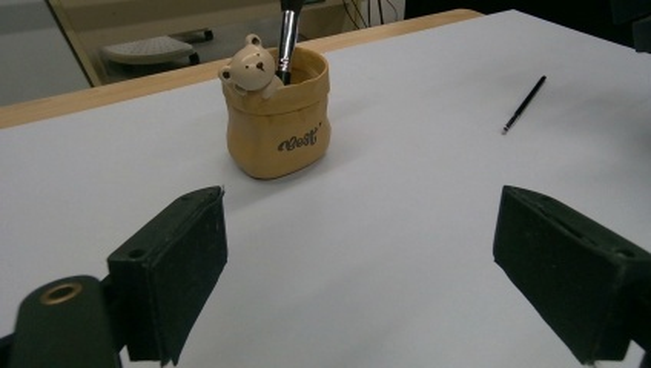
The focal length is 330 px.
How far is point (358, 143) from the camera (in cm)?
30.3
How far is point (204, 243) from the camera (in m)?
0.083
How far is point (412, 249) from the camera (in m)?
0.221
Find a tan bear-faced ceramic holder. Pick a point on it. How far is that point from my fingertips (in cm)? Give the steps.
Where the fingertips would meet: at (354, 206), depth ~ 11.4 cm
Tan bear-faced ceramic holder: at (278, 124), depth ~ 23.4 cm
Forward = object depth - fingertip depth = 23.4 - 11.4 = 12.0 cm
Right of the fingertips ~ -4.3 cm
Down from the fingertips ~ -4.9 cm
Straight-line distance = sqrt(forward**2 + right**2 + down**2) = sqrt(12.0**2 + (-4.3)**2 + (-4.9)**2) = 13.7 cm
